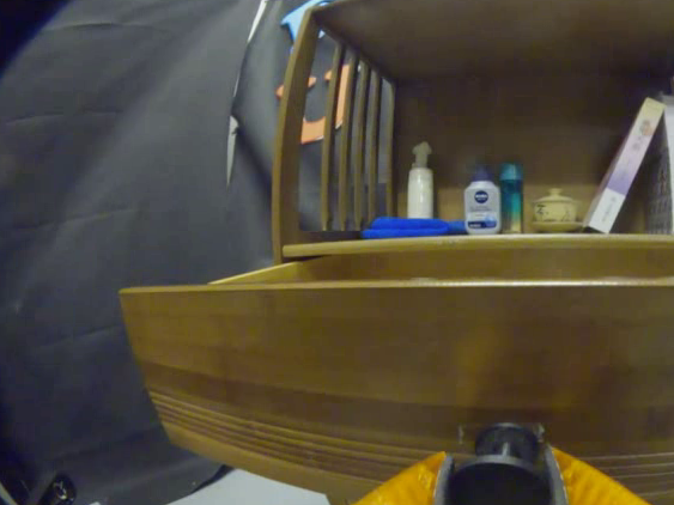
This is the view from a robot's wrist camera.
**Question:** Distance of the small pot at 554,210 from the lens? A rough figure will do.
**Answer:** 0.52 metres

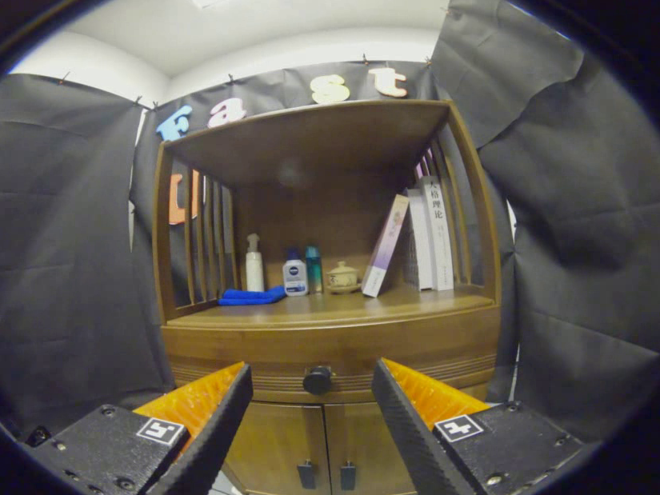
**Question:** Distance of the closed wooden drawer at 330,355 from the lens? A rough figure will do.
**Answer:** 0.33 metres

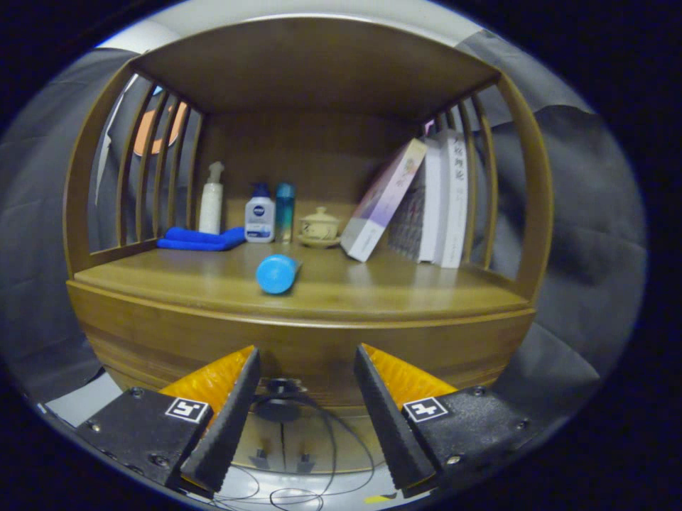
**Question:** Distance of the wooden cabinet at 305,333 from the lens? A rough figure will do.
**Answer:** 0.15 metres

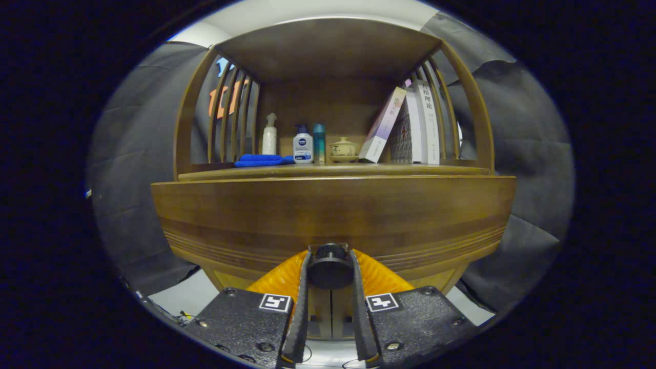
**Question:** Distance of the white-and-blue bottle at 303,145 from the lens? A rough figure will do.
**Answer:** 0.48 metres

